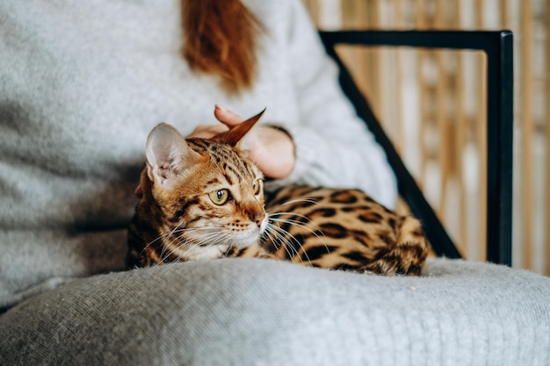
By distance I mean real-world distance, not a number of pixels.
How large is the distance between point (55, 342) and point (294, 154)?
496mm

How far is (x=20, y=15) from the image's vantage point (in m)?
0.91

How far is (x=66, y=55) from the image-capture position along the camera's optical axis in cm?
93

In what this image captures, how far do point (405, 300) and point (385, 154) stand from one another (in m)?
0.63

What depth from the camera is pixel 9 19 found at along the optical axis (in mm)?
907

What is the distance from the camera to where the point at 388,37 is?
1.15 meters

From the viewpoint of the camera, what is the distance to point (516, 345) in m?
0.66

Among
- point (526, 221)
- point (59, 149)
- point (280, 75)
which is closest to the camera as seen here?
point (59, 149)

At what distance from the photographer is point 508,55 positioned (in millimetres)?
921

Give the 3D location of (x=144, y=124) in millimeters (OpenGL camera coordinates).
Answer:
(-214, 96, -994)

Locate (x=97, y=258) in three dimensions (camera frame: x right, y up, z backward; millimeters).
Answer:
(-285, -121, -973)

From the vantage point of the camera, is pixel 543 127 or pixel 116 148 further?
pixel 543 127

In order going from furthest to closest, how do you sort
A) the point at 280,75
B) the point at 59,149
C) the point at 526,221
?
the point at 526,221
the point at 280,75
the point at 59,149

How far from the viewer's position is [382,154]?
1229 mm

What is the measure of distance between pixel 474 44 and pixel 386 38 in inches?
9.1

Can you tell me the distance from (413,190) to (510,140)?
260mm

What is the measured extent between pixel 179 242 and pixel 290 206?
21 cm

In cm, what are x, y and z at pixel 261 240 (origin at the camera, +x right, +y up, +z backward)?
(-2, -9, -94)

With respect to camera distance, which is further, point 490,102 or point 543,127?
point 543,127

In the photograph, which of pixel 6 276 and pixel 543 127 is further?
pixel 543 127

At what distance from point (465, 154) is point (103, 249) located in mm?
1206

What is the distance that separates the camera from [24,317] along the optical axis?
795 mm

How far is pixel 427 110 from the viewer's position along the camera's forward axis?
6.15 ft
